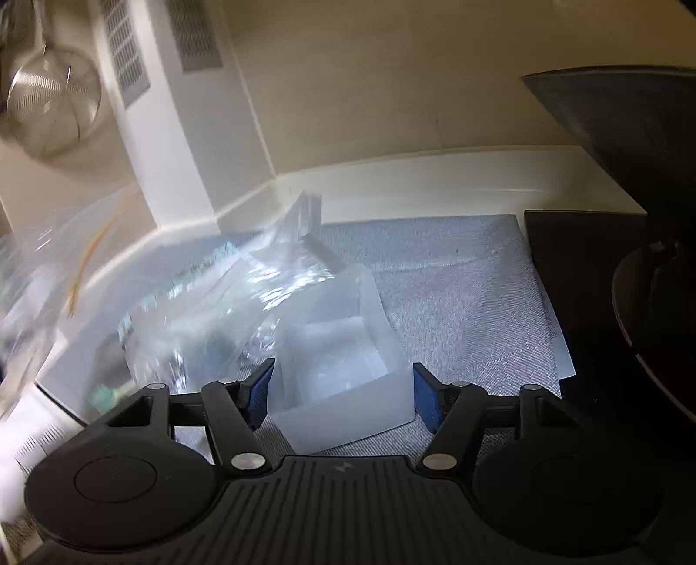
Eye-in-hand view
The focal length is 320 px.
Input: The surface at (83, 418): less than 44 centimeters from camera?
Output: Yes.
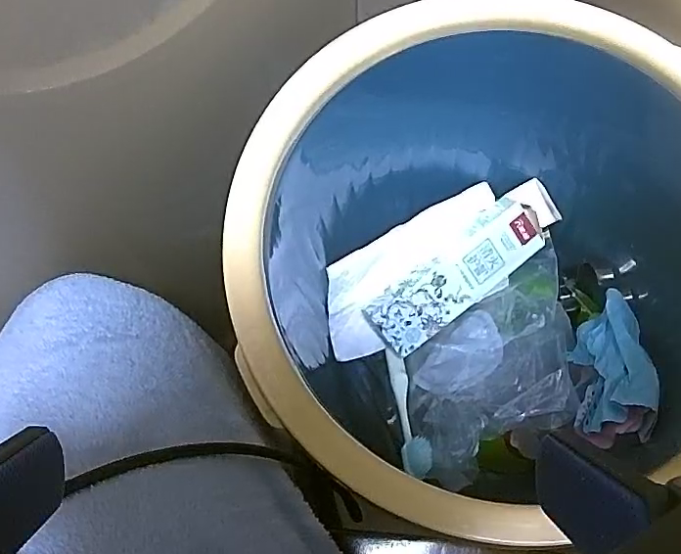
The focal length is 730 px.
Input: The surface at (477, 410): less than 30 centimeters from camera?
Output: No.
